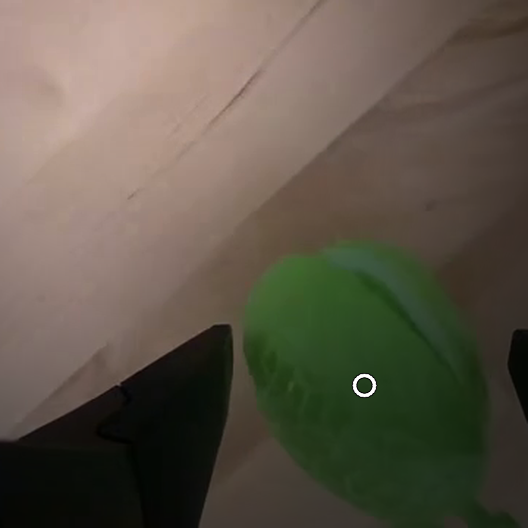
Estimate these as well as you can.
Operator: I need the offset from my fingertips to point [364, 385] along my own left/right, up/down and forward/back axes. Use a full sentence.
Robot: Relative to the jaws and in their own frame, point [364, 385] is 1 millimetre left, 5 millimetres down and 7 millimetres back.
